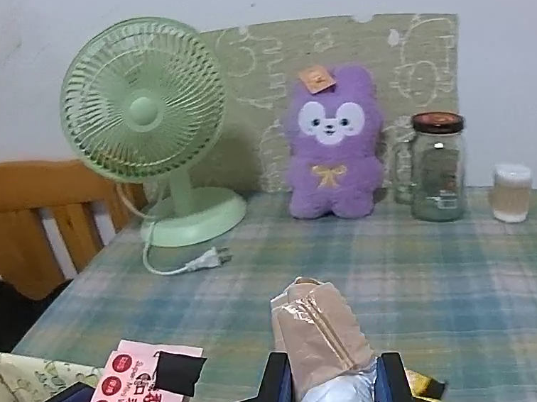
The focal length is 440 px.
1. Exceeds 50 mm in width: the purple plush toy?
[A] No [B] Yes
[B]
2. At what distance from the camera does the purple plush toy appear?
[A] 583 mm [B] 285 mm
[A]
